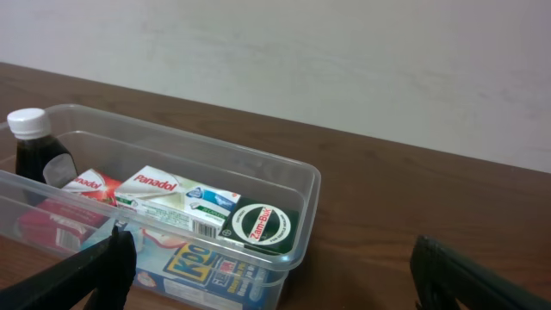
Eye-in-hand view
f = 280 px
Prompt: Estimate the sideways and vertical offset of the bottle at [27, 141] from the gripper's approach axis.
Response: left by 0.239 metres and down by 0.030 metres

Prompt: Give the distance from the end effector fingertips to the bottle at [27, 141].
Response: 0.298 metres

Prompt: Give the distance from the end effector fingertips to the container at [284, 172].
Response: 0.199 metres

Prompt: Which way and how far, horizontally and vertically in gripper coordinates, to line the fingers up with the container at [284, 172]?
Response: right by 0.011 metres and down by 0.068 metres

